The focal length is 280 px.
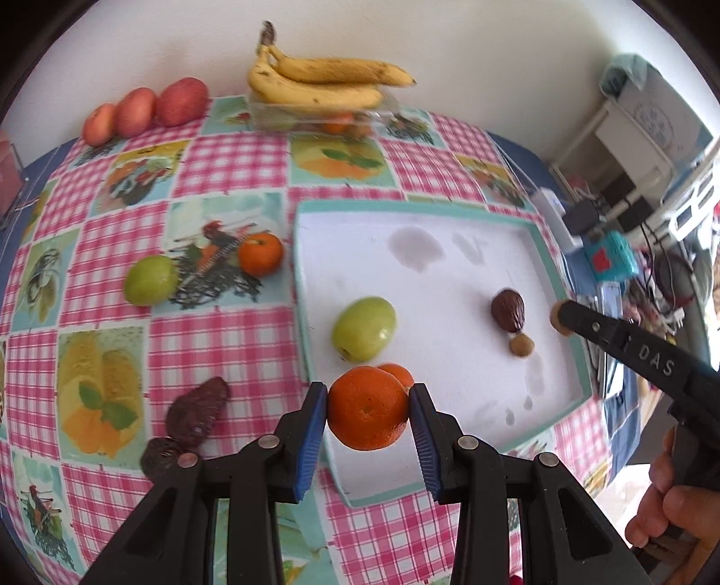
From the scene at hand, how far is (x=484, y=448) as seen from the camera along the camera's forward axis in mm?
70

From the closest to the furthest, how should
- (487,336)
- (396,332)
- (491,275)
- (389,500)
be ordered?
(389,500) → (396,332) → (487,336) → (491,275)

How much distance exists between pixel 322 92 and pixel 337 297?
0.233 metres

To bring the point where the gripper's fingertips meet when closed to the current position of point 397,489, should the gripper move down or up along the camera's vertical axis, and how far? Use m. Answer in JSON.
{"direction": "down", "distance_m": 0.081}

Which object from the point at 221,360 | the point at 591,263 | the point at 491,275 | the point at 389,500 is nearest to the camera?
the point at 389,500

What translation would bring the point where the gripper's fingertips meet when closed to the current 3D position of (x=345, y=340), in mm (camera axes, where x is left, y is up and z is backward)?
(12, 20, -41)

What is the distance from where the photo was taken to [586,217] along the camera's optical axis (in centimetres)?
29.3

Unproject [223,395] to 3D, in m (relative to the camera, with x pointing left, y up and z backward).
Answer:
(0.091, -0.051, -0.157)

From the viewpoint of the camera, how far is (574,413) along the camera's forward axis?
24.3 centimetres

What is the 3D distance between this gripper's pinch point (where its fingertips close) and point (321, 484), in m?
0.093

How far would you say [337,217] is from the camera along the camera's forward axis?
0.231 metres

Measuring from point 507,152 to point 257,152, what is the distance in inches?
17.90

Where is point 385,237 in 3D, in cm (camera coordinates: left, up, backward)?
(-1.9, 7.3, -24.7)

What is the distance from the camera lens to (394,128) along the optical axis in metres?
0.338

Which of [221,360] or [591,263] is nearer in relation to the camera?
[221,360]

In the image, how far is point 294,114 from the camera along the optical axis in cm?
23.3

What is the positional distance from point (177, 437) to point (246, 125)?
1.162ft

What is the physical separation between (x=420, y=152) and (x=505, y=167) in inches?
7.27

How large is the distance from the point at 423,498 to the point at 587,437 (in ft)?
0.801

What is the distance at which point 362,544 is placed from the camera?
151mm

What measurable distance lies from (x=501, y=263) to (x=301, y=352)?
23.4cm

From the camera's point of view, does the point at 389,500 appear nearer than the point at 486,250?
Yes

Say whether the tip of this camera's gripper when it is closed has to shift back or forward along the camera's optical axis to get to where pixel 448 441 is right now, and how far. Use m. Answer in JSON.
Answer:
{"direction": "back", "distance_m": 0.055}

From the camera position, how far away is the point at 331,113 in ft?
0.803

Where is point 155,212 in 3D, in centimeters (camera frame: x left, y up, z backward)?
(20.1, 10.1, -19.5)

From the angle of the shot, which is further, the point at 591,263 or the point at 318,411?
the point at 591,263

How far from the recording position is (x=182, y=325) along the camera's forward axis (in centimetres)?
17.6
